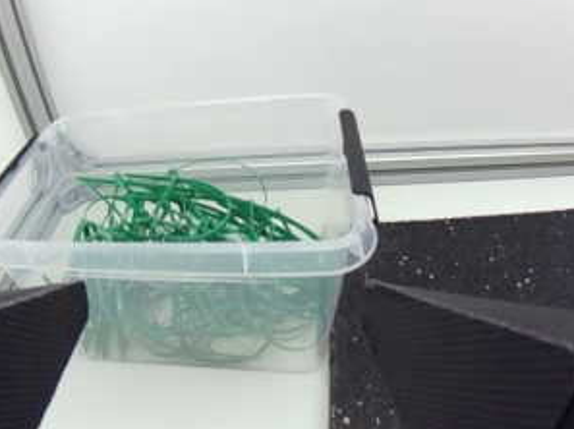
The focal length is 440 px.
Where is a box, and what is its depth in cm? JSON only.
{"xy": [200, 304], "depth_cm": 29.2}
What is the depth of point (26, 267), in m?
0.279
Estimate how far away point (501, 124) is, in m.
0.502
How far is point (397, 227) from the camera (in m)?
0.451
